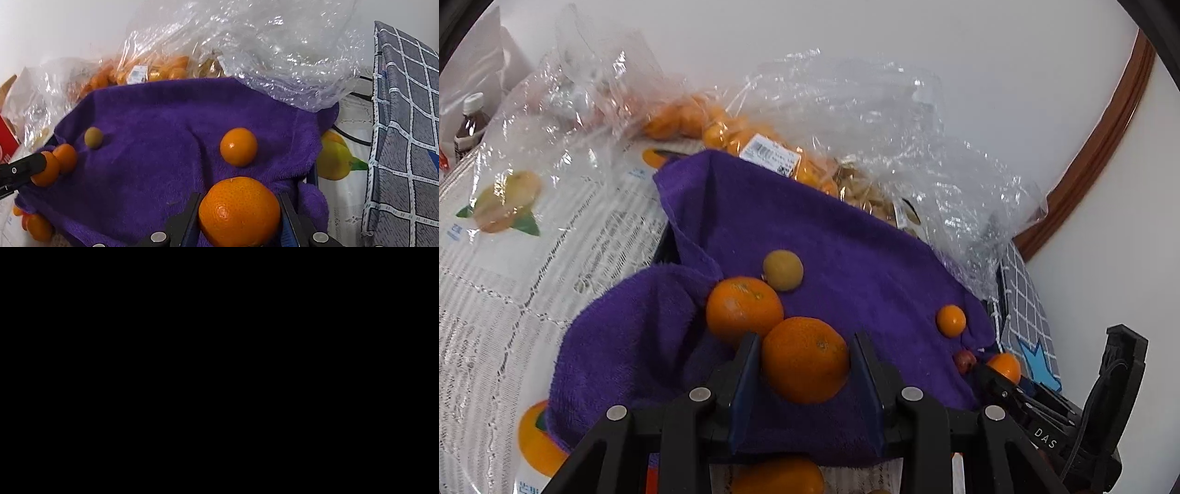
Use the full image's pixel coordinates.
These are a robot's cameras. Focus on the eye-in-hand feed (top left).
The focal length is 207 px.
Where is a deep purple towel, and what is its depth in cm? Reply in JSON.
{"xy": [155, 118], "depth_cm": 24.8}
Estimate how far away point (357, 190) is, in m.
0.154
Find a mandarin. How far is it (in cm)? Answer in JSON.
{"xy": [240, 214], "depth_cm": 8.7}
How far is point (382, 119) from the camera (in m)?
0.168
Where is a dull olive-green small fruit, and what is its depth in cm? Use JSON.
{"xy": [93, 137], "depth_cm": 20.9}
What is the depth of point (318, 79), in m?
0.194
